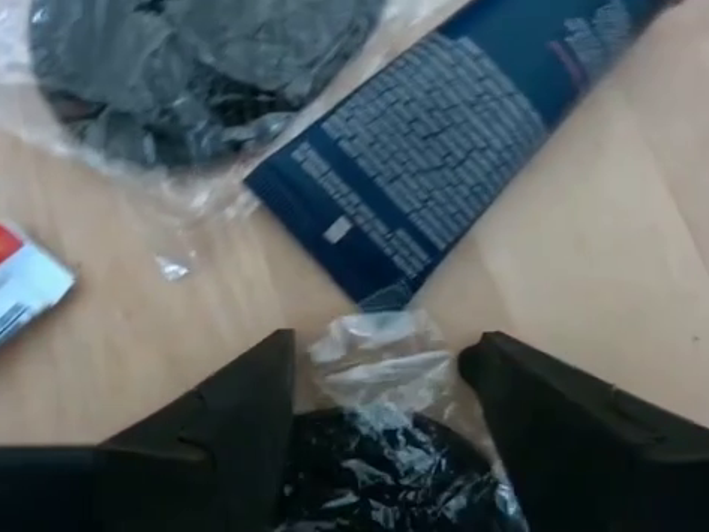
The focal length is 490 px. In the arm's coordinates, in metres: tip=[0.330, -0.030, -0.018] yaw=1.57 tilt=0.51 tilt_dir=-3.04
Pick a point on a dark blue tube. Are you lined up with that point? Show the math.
Dark blue tube: at (456, 128)
Spot straight below the gripper: (385, 351)
Gap right in the picture: about 0.013 m
Gap up in the picture: about 0.041 m
Picture right, in the arm's axes = (cos(yaw), sin(yaw)) = (cos(1.57), sin(1.57)) = (0.001, 1.000)
Picture up, in the arm's axes = (-sin(yaw), cos(yaw)) = (-1.000, 0.001)
Move = gap right * picture right + gap up * picture up = 0.013 * (0.001, 1.000) + 0.041 * (-1.000, 0.001) = (-0.041, 0.013) m
Goal = tip + move = (0.330, -0.030) + (-0.041, 0.013) = (0.289, -0.017) m
Distance to move = sqrt((-0.041)^2 + 0.013^2) = 0.043 m
Lined up (within 0.02 m)? 0.043 >= 0.02, so no
